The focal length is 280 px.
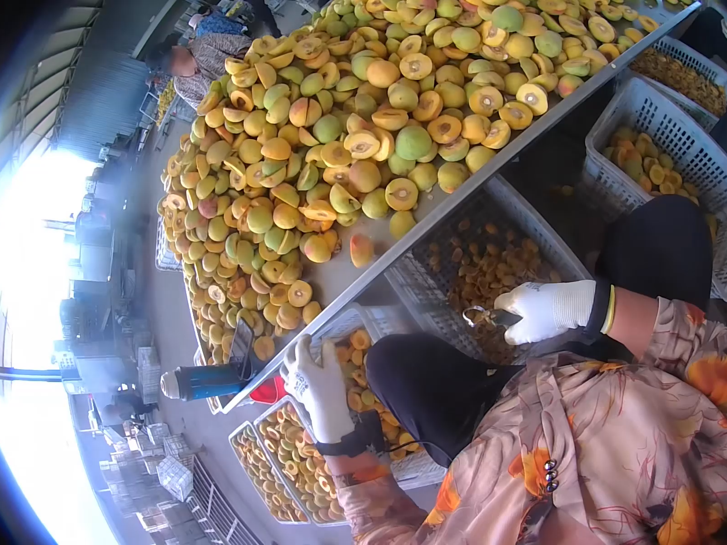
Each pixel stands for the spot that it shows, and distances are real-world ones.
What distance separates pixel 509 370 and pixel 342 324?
0.502 metres

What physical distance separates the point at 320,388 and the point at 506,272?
0.604m

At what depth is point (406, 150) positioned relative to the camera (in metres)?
0.453

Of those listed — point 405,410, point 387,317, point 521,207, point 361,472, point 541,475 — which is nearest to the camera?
point 541,475

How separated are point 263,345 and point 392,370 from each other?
389mm

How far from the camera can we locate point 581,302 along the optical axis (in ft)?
0.806

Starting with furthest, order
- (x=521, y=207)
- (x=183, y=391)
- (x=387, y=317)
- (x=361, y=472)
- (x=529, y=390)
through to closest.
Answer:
(x=387, y=317) > (x=183, y=391) > (x=521, y=207) > (x=361, y=472) > (x=529, y=390)

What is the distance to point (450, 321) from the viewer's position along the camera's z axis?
731 mm

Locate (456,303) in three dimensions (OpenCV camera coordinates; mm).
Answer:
(279, 94, 811)

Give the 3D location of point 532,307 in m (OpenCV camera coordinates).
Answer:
(0.202, 0.041, 0.291)

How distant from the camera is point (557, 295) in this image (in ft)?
0.872

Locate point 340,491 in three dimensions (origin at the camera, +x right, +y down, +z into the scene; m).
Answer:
(-0.045, 0.322, 0.321)

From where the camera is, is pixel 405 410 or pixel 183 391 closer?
pixel 405 410

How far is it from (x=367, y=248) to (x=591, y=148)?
0.530 m

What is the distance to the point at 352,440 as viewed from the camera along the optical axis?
1.172 feet

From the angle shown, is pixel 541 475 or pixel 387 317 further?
pixel 387 317

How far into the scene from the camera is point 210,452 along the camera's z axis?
1.927 metres

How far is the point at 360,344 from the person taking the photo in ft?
2.914

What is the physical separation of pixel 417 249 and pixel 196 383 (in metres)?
0.809

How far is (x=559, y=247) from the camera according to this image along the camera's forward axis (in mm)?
456

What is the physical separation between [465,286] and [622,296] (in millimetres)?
590

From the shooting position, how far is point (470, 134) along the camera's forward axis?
1.383ft

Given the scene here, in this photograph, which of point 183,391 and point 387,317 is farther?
point 387,317
